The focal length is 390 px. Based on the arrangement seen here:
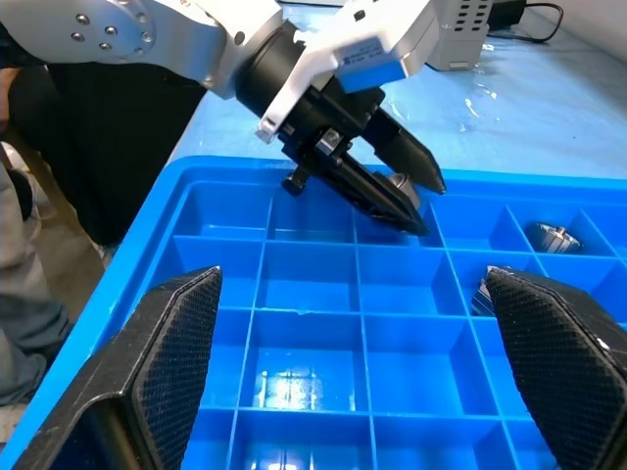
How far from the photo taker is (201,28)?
0.614ft

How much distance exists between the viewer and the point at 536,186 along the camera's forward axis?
249mm

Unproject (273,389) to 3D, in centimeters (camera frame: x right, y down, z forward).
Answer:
(-1.8, 7.6, 19.4)

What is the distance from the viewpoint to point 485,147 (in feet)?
1.322

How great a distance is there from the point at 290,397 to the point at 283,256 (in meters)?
0.078

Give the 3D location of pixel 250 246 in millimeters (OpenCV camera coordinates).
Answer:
(-35, 4, 225)

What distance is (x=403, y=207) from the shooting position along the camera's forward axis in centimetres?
22.1

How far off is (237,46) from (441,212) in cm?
16.5

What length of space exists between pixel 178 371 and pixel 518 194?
24.9cm

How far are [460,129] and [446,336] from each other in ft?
1.001

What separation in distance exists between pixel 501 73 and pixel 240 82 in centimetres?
50.9

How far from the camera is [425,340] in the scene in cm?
20.3

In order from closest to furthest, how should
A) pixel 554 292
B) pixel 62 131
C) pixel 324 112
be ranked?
pixel 554 292, pixel 324 112, pixel 62 131

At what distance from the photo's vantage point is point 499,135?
424 millimetres

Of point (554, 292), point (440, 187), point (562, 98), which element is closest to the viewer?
point (554, 292)

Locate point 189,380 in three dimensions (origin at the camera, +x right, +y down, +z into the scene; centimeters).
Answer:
(-2.4, 2.9, 7.8)

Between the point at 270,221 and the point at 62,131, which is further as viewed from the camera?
the point at 62,131

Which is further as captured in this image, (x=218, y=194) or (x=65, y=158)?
(x=65, y=158)

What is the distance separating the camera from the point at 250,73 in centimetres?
20.6

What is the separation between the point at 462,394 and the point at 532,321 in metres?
0.128

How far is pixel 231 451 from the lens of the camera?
0.149 m

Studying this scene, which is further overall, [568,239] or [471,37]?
[471,37]

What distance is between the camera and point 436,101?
0.487m
